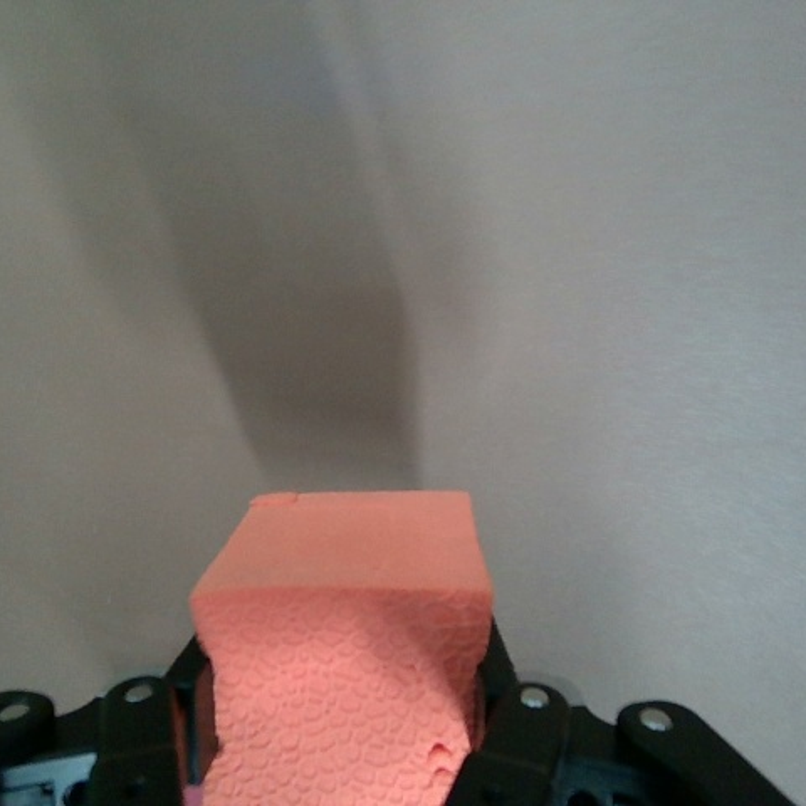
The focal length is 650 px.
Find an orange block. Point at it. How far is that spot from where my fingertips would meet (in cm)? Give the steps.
Where the fingertips would meet: pixel (354, 656), depth ≈ 16.4 cm
Orange block: pixel (343, 603), depth ≈ 12.5 cm
Ahead = object depth - fingertip depth = 12.5 - 16.4 = -3.9 cm
Right of the fingertips ≈ 0.0 cm
Down from the fingertips ≈ -2.5 cm
Total distance = √(ahead² + right² + down²) = √((-3.9)² + 0.0² + (-2.5)²) = 4.6 cm
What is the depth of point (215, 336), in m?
0.248
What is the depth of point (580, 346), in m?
0.223
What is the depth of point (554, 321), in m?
0.222
